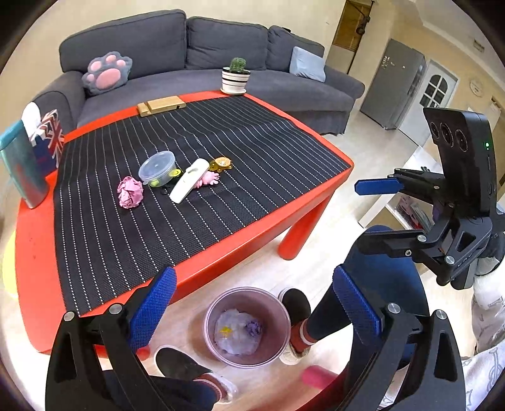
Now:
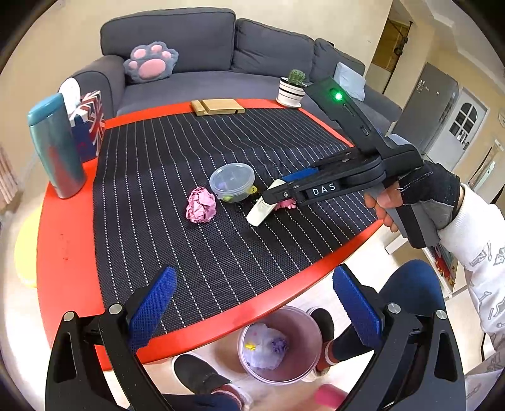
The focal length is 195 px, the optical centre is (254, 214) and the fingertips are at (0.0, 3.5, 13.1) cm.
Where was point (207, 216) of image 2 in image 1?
[134, 200]
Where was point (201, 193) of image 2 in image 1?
[128, 181]
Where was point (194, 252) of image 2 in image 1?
[125, 233]
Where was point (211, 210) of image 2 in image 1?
[137, 195]
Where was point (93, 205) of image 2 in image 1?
[53, 209]
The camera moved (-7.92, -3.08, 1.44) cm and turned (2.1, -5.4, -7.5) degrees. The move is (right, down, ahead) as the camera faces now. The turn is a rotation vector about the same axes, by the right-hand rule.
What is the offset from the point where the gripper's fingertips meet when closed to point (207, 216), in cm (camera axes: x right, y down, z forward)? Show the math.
Match in image 1: (134, 200)
Lens distortion: too large to triangulate
Depth by eye ≈ 22.0 cm
Right of the camera = (x − centre x) × depth ÷ focal length = (207 − 254) × 22.0 ÷ 195 = -5.3 cm
Down from the camera = (y − centre y) × depth ÷ focal length = (216 − 214) × 22.0 ÷ 195 = 0.2 cm
Offset = (right, down, depth) − fingertips = (-5.3, 0.2, 22.0) − (0.0, 3.5, 13.1) = (-5.3, -3.3, 8.9) cm
If I closed now, would that point be between the fingertips? no
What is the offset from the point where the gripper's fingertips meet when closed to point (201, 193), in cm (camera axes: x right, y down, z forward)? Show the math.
Match in image 1: (128, 181)
Lens distortion: too large to triangulate
Depth by eye ≈ 21.6 cm
Right of the camera ≈ -6.1 cm
Down from the camera ≈ -2.4 cm
Offset = (right, down, depth) − fingertips = (-6.1, -2.4, 21.6) − (0.0, 3.5, 13.1) = (-6.1, -5.9, 8.5) cm
If I closed now, would that point be between the fingertips? no
